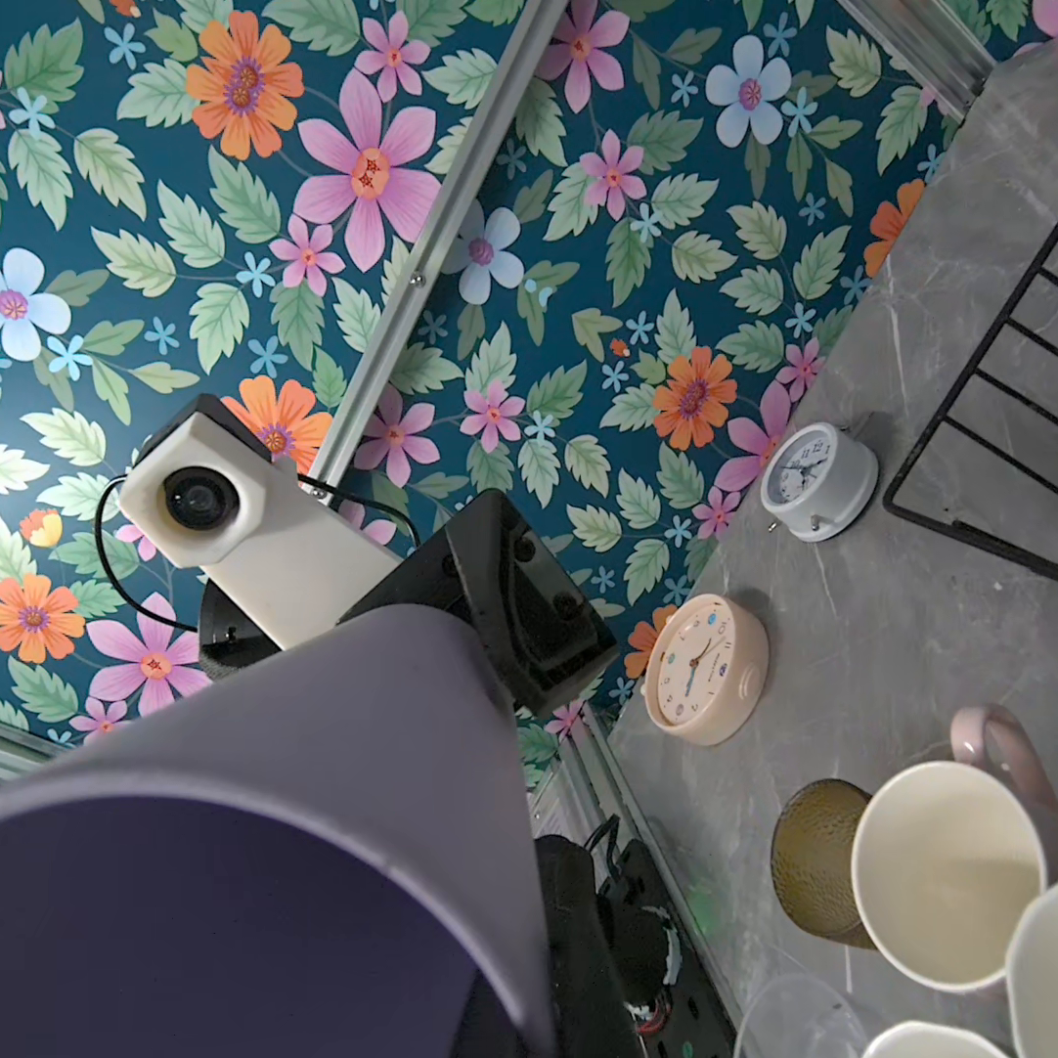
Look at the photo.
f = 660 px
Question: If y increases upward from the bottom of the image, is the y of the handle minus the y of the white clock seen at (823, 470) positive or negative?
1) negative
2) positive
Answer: 1)

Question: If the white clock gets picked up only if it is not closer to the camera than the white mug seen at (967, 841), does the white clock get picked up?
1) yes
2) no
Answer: 1)

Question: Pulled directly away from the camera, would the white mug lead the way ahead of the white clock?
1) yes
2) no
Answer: 2)

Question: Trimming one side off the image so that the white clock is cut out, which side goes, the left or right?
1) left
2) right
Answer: 2)

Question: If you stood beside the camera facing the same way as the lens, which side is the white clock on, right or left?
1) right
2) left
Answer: 1)

